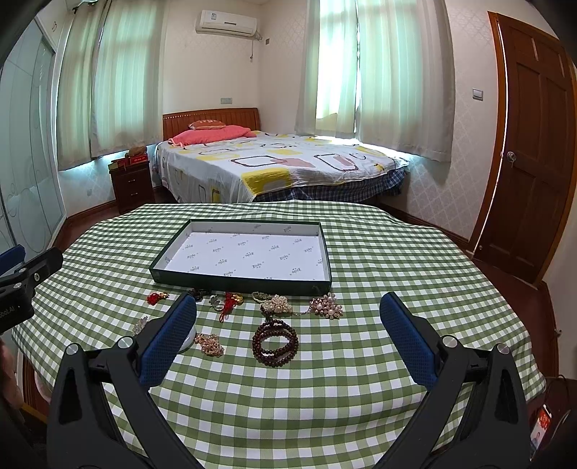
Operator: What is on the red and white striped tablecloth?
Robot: The cloth is green and white checked; a tray and jewellery are on it.
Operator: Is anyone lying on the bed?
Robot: No, nobody is.
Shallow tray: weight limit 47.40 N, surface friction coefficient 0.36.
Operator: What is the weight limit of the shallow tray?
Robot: 47.40 N
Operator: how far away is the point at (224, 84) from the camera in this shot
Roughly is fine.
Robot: 2412 mm.
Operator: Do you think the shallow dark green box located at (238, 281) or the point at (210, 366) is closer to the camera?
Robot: The point at (210, 366).
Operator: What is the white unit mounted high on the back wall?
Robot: An air conditioner.
